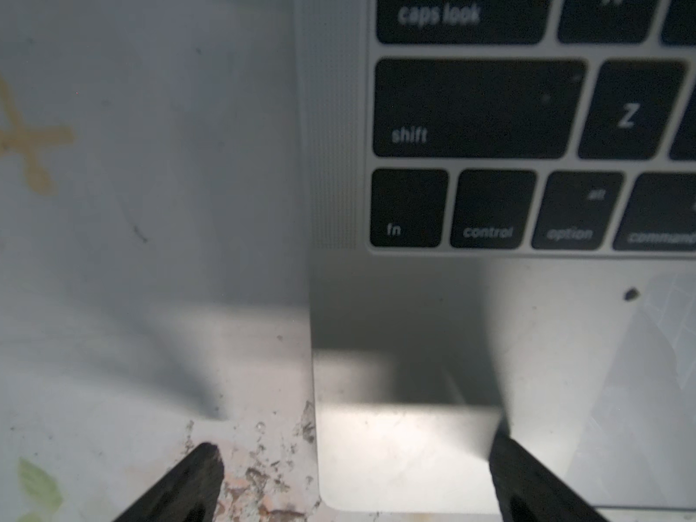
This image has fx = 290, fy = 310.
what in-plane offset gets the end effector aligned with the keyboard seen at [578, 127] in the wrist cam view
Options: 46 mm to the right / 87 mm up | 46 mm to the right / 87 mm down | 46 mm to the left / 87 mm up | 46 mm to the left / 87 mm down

46 mm to the right / 87 mm up

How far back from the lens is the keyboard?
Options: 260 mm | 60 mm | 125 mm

60 mm

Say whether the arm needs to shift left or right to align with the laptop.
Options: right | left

right

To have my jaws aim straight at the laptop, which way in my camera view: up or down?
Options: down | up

up

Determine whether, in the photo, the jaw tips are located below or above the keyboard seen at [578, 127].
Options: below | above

below

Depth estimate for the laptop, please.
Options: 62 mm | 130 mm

62 mm

